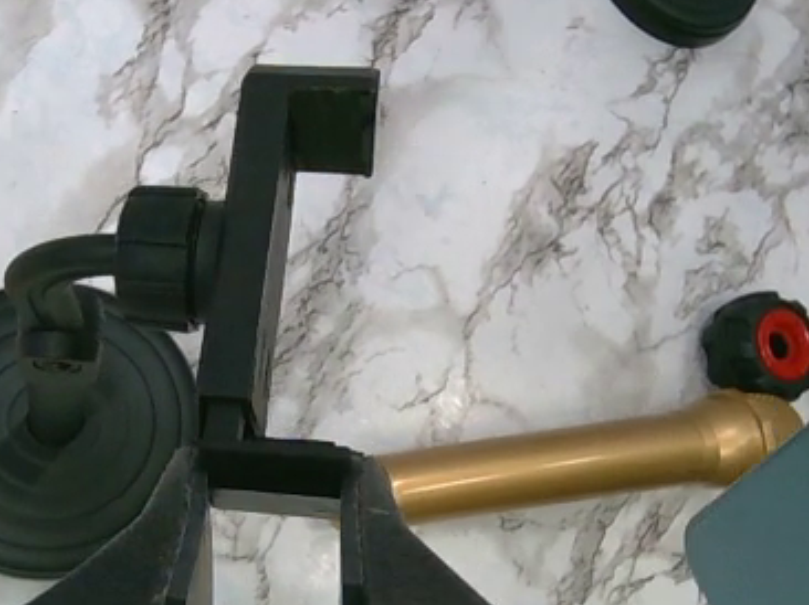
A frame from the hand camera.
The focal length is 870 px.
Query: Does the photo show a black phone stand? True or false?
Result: True.
